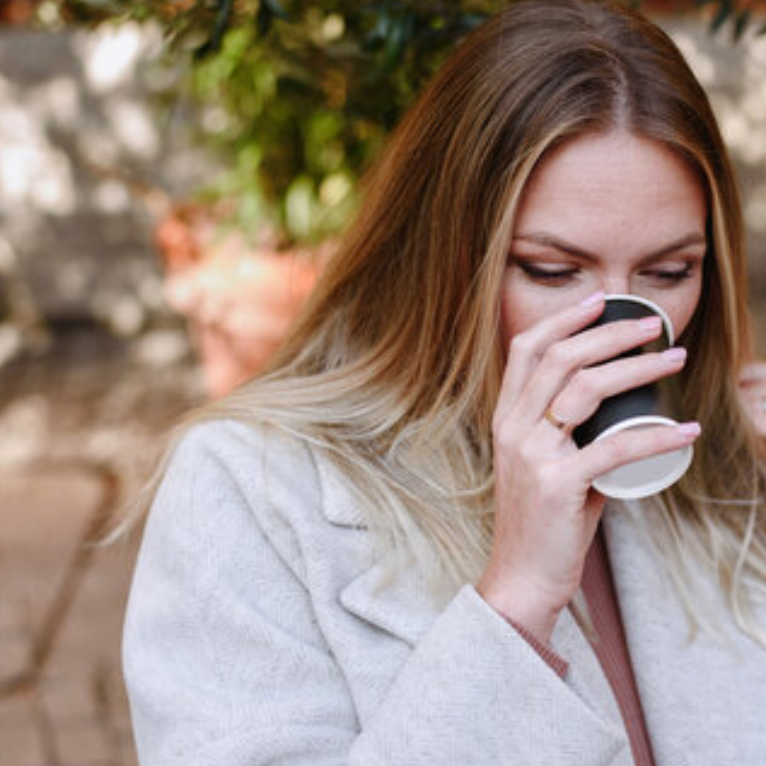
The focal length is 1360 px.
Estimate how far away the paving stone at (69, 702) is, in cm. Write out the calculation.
Endpoints: (42, 700), (104, 700)
Actual size ≈ 16.1 cm
Size in pixels = 104 − 42 = 62 px
Depth = focal length × actual size ÷ size in pixels = 1360 × 16.1 ÷ 62 = 353.2 cm
